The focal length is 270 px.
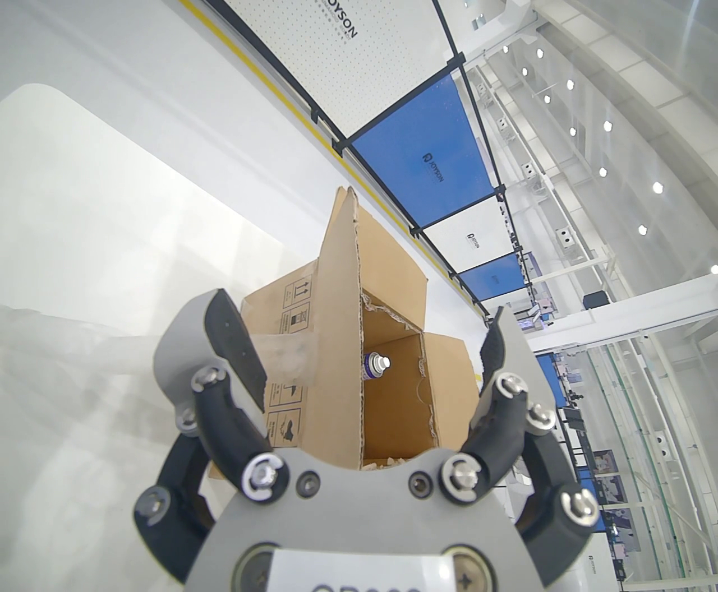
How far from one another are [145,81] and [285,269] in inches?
49.52

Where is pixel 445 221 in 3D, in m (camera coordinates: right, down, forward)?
(0.955, -0.896, 3.215)

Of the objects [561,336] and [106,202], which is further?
[561,336]

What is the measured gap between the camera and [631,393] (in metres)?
5.134

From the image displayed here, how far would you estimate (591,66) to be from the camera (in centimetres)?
438.7

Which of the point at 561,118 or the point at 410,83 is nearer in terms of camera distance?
the point at 410,83

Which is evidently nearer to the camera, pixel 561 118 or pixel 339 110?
pixel 339 110

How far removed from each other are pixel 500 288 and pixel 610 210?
10.756 feet

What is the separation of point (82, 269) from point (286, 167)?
1615mm

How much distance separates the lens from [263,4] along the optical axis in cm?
147.4

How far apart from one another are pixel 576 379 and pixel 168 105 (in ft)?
25.177

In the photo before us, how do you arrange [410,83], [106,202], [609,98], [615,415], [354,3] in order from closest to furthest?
[106,202], [354,3], [410,83], [609,98], [615,415]

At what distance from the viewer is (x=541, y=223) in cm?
555.3

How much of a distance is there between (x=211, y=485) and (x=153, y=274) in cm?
25.9

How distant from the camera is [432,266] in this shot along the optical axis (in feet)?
11.949

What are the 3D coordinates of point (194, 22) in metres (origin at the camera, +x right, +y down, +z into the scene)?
(-0.960, -1.526, 1.356)

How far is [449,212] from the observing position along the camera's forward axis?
122.04 inches

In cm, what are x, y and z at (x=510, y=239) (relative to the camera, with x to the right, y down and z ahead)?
(190.5, -75.7, 352.1)

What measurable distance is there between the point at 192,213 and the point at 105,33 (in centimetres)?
133.6

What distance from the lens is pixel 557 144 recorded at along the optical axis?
224.33 inches

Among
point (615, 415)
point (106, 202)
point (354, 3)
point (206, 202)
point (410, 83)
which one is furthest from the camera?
point (615, 415)

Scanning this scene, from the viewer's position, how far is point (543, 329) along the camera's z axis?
5361mm

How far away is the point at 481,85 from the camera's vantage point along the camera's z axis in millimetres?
5433
